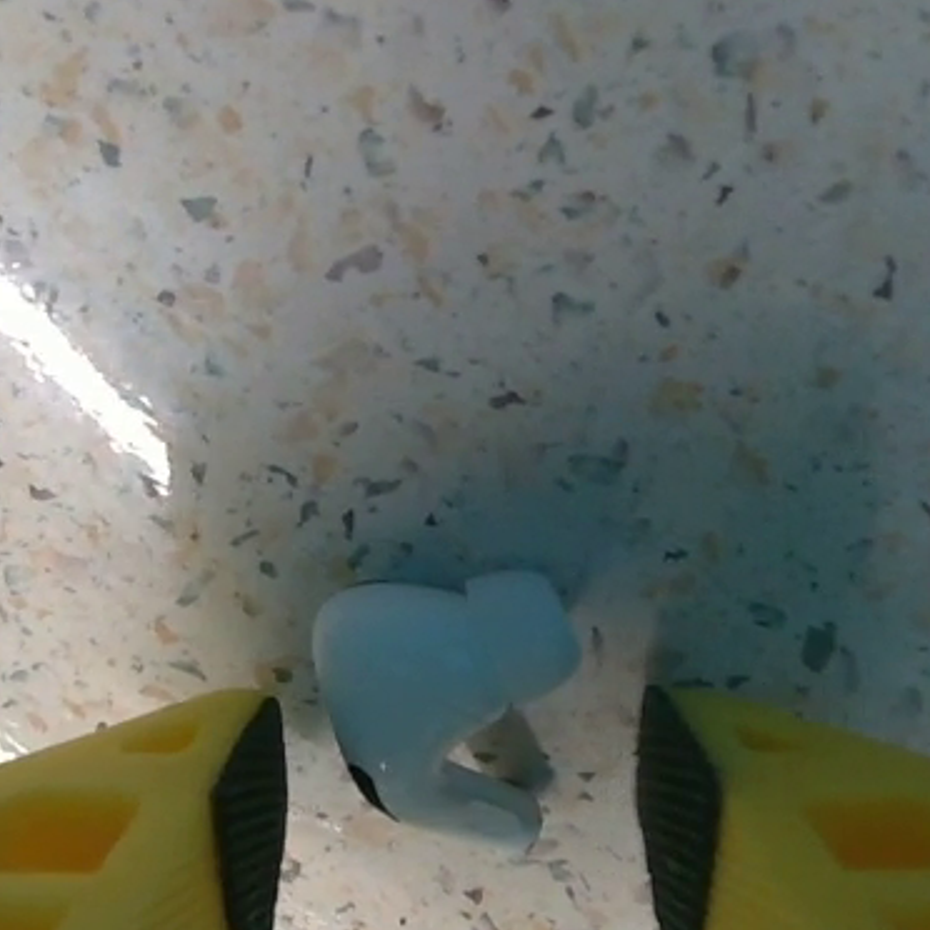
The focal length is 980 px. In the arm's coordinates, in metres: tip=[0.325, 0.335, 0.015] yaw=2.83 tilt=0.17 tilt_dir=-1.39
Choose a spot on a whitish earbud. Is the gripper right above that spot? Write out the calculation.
Whitish earbud: pixel (418, 663)
Spot straight below the gripper: (460, 736)
Offset right in the image ≈ -0.003 m
Offset up in the image ≈ 0.012 m
Image right, in the arm's axes = (cos(yaw), sin(yaw)) = (cos(2.83), sin(2.83)) = (-0.952, 0.307)
Image up, in the arm's axes = (-sin(yaw), cos(yaw)) = (-0.307, -0.952)
Move = offset right × image right + offset up × image up = -0.003 × (-0.952, 0.307) + 0.012 × (-0.307, -0.952) = (-0.001, -0.012) m
New position = tip + move = (0.325, 0.335) + (-0.001, -0.012) = (0.324, 0.323) m
Length of the move = √((-0.001)² + (-0.012)²) = 0.012 m
Lined up (within 0.02 m)? 0.012 < 0.02, so yes
